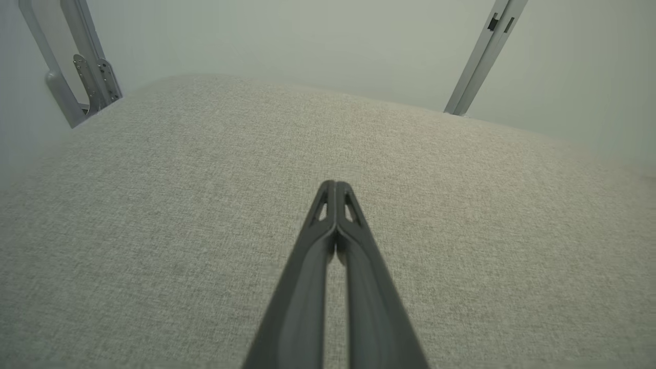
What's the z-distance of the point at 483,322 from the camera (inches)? 6.3 inches
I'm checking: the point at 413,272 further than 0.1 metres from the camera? Yes
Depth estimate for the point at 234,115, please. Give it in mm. 284 millimetres
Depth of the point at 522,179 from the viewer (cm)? 27.3 centimetres
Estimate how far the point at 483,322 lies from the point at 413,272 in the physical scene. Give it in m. 0.050 metres
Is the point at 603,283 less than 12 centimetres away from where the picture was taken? No
